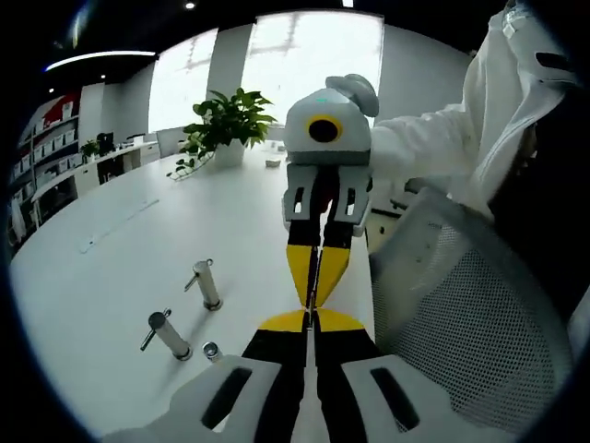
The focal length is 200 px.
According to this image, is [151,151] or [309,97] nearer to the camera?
[309,97]

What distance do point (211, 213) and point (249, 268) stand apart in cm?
20.8

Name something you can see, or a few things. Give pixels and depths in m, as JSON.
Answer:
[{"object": "potted plant", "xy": [226, 120], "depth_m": 0.664}]

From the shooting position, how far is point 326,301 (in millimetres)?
247

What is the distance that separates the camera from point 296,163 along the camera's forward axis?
0.18 metres

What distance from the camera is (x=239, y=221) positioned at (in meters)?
0.40

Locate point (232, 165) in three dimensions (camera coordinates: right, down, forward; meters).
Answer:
(-0.333, -0.263, 0.787)

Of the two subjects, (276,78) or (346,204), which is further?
(276,78)

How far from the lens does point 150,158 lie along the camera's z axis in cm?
219.1

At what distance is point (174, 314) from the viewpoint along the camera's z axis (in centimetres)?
18.4

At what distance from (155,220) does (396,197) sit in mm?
1826

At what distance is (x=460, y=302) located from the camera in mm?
166

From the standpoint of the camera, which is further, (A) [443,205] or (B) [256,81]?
(B) [256,81]

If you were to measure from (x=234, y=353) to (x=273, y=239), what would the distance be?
0.738 ft

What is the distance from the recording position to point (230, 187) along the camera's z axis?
1.856 ft

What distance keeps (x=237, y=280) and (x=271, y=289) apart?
5.2 centimetres

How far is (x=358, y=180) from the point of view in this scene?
6.56 inches

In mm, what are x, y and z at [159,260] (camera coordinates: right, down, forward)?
(-250, 59, 256)
